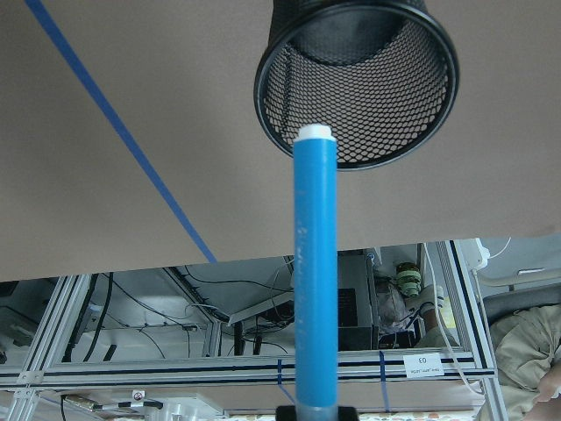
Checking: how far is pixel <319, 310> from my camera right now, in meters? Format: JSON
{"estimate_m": 0.116}
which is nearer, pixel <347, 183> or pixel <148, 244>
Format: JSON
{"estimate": "pixel <347, 183>"}
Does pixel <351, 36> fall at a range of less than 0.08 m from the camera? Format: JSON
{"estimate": false}
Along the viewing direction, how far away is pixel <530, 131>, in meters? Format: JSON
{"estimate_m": 0.325}
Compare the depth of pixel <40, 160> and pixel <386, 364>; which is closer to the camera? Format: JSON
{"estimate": "pixel <40, 160>"}
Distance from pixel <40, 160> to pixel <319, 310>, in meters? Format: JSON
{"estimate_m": 0.357}
